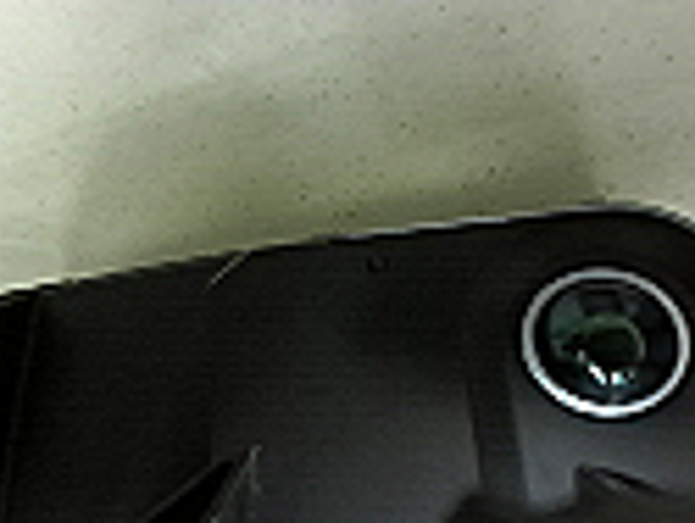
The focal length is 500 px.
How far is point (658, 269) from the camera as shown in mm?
180

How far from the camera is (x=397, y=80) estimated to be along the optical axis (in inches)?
20.93

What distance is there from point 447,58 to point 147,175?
38.3 centimetres

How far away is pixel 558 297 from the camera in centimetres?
18.7

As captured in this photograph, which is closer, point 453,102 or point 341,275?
point 341,275

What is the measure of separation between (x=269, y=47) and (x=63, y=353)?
0.412 metres

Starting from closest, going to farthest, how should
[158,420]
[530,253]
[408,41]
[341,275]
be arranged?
[530,253] → [341,275] → [158,420] → [408,41]

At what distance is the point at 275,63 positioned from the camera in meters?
0.581

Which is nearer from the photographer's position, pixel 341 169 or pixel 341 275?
pixel 341 275

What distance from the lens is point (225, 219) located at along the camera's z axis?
583 millimetres

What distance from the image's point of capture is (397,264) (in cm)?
21.8

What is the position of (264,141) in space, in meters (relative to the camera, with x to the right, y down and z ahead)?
(-0.096, -0.138, 0.576)

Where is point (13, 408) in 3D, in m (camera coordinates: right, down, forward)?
(-0.224, 0.099, 0.333)

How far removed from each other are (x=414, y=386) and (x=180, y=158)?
499mm

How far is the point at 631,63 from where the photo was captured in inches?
18.06

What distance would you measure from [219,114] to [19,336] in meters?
0.350

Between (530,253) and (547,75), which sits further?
(547,75)

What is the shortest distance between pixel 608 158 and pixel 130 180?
1.773ft

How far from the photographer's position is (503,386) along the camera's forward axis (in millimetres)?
194

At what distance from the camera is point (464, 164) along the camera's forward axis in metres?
0.502

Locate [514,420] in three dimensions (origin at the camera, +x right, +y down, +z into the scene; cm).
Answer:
(6.3, 6.0, 19.1)

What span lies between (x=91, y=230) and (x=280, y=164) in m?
0.279

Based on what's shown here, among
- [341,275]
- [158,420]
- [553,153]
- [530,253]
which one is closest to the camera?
[530,253]
